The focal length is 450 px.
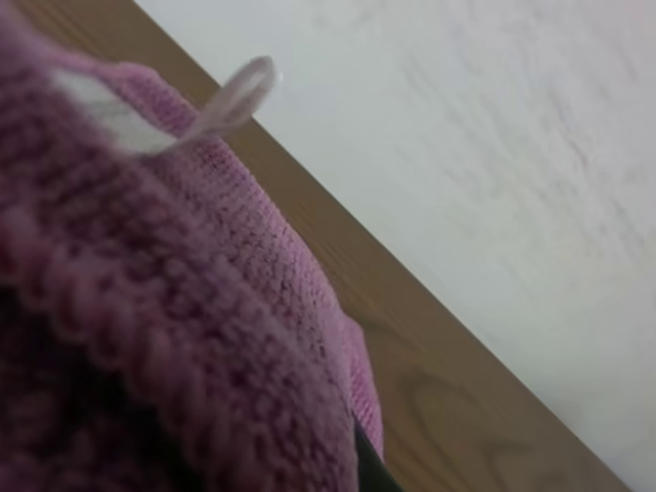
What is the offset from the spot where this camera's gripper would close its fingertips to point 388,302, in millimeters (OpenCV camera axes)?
(52, 8, 237)

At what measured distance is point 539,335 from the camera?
44.1 cm

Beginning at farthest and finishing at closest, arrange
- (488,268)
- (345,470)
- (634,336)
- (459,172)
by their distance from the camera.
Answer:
(634,336) → (488,268) → (459,172) → (345,470)

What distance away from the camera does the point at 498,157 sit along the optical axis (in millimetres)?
319

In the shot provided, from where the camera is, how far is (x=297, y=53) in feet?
0.91

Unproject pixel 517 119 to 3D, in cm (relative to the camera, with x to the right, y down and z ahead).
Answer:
(12.4, -8.3, 30.0)

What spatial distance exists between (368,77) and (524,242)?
187 millimetres

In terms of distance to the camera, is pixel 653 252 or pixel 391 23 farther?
pixel 653 252

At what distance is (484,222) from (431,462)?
18.2cm

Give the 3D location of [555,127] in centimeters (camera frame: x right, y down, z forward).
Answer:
(14.9, -7.8, 30.1)

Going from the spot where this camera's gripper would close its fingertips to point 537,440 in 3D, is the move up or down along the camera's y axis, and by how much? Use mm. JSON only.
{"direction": "down", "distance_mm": 160}

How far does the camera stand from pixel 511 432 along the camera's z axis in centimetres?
41.3

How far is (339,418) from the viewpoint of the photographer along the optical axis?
0.224ft

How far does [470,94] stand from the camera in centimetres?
29.1

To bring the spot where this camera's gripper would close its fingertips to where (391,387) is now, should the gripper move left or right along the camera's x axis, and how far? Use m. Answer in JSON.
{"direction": "right", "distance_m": 0.049}

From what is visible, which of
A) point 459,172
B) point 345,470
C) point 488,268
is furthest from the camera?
point 488,268

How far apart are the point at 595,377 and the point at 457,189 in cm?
28.8

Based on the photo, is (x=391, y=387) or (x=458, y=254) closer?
(x=391, y=387)

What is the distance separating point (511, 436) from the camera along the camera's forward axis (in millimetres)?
411

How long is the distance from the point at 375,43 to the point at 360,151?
0.07 metres

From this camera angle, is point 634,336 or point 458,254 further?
point 634,336

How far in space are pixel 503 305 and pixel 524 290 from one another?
0.97 inches

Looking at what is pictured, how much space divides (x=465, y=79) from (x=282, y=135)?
0.408 feet

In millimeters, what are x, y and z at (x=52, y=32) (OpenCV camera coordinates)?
(-128, -99, 196)

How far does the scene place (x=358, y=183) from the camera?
13.17 inches

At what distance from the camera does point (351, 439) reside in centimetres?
6.6

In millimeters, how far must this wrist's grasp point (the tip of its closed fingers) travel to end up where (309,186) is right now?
228
